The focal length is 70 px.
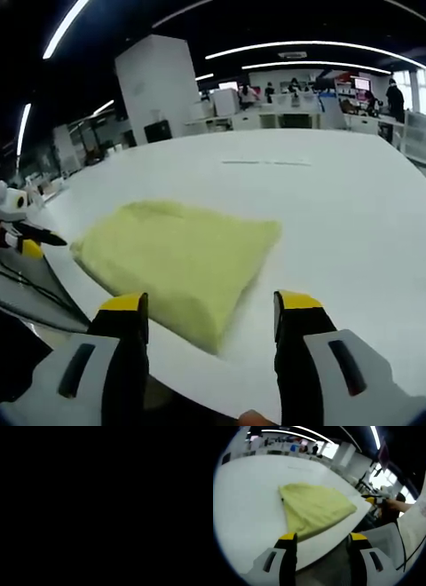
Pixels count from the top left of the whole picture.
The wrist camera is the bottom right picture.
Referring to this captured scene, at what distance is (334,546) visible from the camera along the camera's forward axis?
6.86 inches

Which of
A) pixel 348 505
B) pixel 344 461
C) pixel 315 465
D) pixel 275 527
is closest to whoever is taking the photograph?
pixel 275 527

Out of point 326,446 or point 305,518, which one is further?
point 326,446

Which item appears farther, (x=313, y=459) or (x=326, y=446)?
(x=326, y=446)

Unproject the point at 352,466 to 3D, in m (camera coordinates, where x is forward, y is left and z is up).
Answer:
(4.436, -2.282, 2.854)

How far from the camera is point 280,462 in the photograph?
0.48m

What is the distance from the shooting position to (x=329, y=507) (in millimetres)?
276

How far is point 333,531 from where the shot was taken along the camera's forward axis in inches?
8.40

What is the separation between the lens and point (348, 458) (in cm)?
374.5

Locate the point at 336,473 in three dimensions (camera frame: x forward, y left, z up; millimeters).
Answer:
(3444, -775, 1634)

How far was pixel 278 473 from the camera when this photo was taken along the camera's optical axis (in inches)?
13.11

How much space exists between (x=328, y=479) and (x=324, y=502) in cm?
35.7

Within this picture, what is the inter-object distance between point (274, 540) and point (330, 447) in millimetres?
7327

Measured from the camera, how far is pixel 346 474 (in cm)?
494.2

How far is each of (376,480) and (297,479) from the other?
4.71m

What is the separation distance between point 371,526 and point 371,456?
5.09 meters

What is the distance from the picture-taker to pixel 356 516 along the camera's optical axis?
13.49 inches
